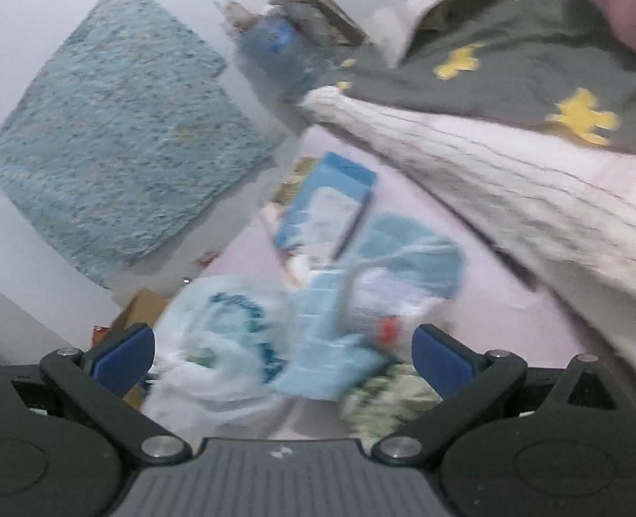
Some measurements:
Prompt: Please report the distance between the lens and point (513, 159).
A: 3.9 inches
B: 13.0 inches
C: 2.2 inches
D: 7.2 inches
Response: B

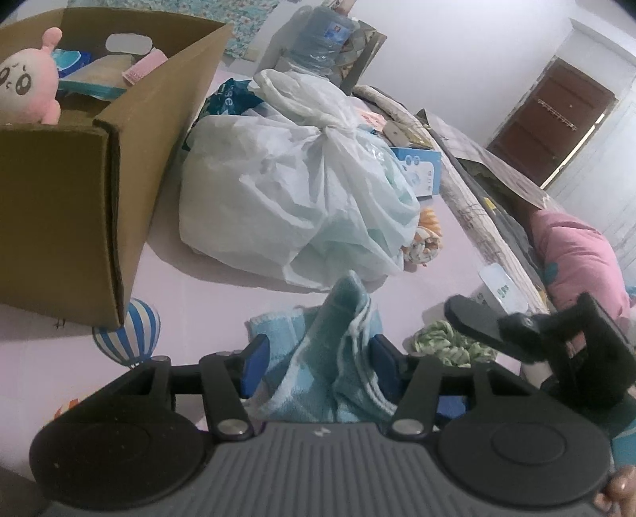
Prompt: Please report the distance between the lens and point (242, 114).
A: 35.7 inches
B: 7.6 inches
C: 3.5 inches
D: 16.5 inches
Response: B

